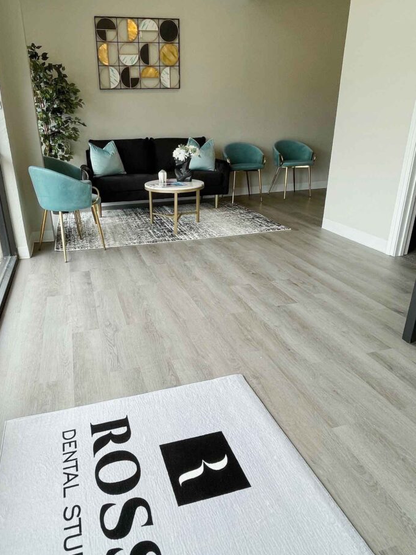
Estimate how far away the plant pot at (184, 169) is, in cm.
490.2
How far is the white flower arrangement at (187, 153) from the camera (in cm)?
482.0
